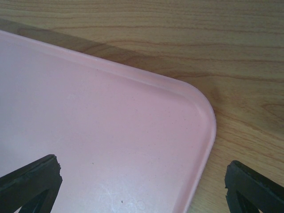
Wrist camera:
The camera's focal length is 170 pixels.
how far sideways is the pink tray at (111, 133) from the tool tip
Round it.
Answer: left: 0.03 m
How much distance separates the camera from the pink tray at (111, 133)? Round it.
Answer: ~0.16 m
